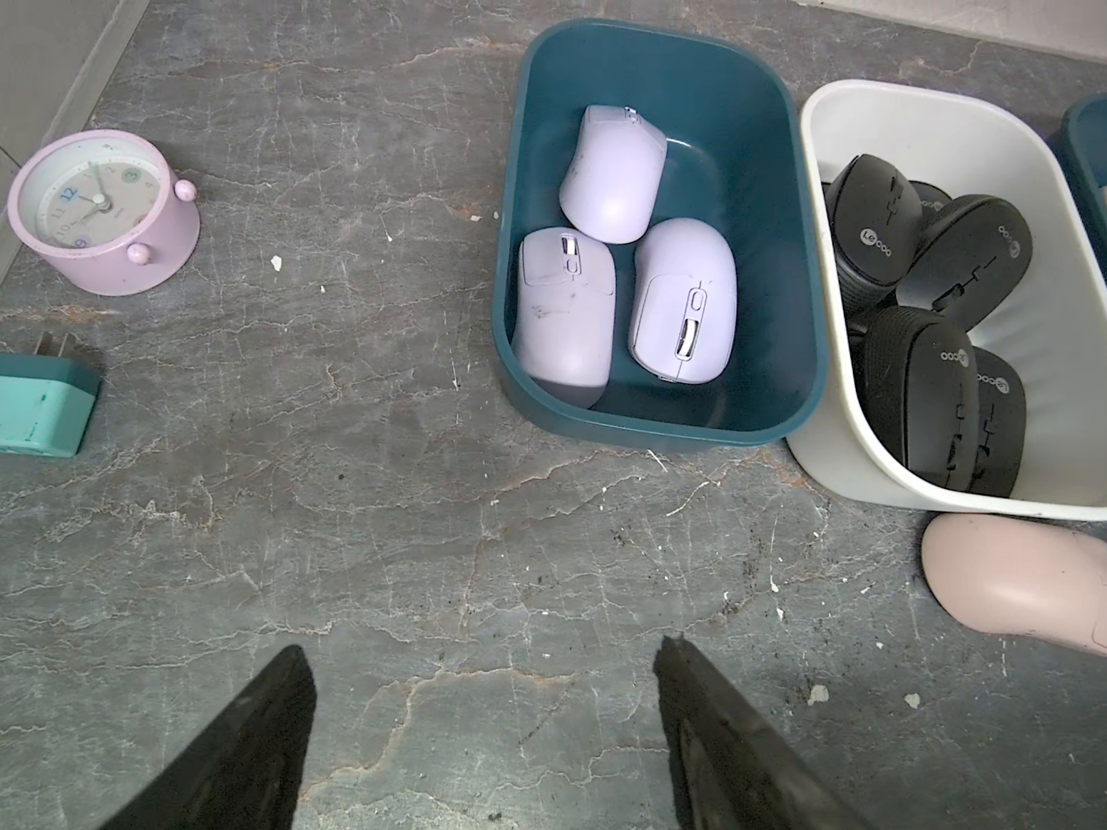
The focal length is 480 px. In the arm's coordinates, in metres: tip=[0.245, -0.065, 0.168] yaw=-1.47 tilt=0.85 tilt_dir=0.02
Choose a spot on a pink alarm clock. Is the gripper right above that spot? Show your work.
Pink alarm clock: pixel (100, 200)
Going straight down, the gripper lands at: (457, 638)
Offset right in the image ≈ -0.209 m
Offset up in the image ≈ 0.214 m
Image right, in the arm's axes = (cos(yaw), sin(yaw)) = (cos(-1.47), sin(-1.47)) = (0.101, -0.995)
Image up, in the arm's axes = (-sin(yaw), cos(yaw)) = (0.995, 0.101)
Move = offset right × image right + offset up × image up = -0.209 × (0.101, -0.995) + 0.214 × (0.995, 0.101) = (0.192, 0.230) m
Target = tip + move = (0.245, -0.065) + (0.192, 0.230) = (0.437, 0.165) m
Distance to move = √(0.192² + 0.230²) = 0.300 m
Lined up (within 0.02 m)? 0.300 ≥ 0.02, so no
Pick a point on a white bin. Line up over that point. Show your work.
White bin: pixel (841, 445)
Going straight down, the gripper lands at: (457, 638)
Offset right in the image ≈ 0.185 m
Offset up in the image ≈ 0.083 m
Image right, in the arm's axes = (cos(yaw), sin(yaw)) = (cos(-1.47), sin(-1.47)) = (0.101, -0.995)
Image up, in the arm's axes = (-sin(yaw), cos(yaw)) = (0.995, 0.101)
Move = offset right × image right + offset up × image up = 0.185 × (0.101, -0.995) + 0.083 × (0.995, 0.101) = (0.101, -0.176) m
Target = tip + move = (0.245, -0.065) + (0.101, -0.176) = (0.346, -0.241) m
Distance to move = √(0.101² + (-0.176)²) = 0.203 m
Already lined up (within 0.02 m)? 0.203 ≥ 0.02, so no
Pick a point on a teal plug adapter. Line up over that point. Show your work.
Teal plug adapter: pixel (28, 406)
Going straight down, the gripper lands at: (457, 638)
Offset right in the image ≈ -0.215 m
Offset up in the image ≈ 0.100 m
Image right, in the arm's axes = (cos(yaw), sin(yaw)) = (cos(-1.47), sin(-1.47)) = (0.101, -0.995)
Image up, in the arm's axes = (-sin(yaw), cos(yaw)) = (0.995, 0.101)
Move = offset right × image right + offset up × image up = -0.215 × (0.101, -0.995) + 0.100 × (0.995, 0.101) = (0.078, 0.224) m
Target = tip + move = (0.245, -0.065) + (0.078, 0.224) = (0.323, 0.159) m
Distance to move = √(0.078² + 0.224²) = 0.237 m
Already lined up (within 0.02 m)? 0.237 ≥ 0.02, so no
